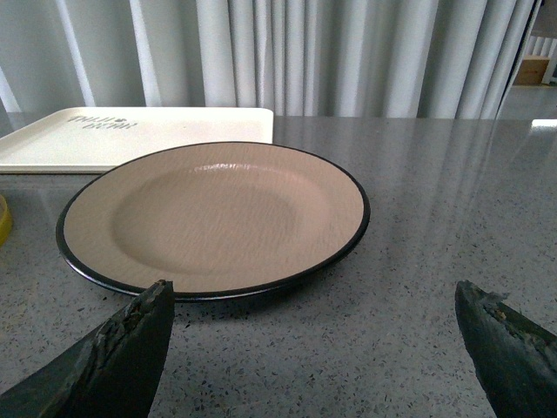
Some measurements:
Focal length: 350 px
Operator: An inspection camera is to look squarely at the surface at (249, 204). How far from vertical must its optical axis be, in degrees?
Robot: 11°.
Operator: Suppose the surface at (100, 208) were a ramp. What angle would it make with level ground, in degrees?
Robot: 28°.
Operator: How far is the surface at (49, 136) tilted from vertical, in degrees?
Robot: 87°.
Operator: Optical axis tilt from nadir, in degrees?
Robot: 61°.
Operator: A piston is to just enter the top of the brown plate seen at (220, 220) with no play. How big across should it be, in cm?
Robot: 20 cm.
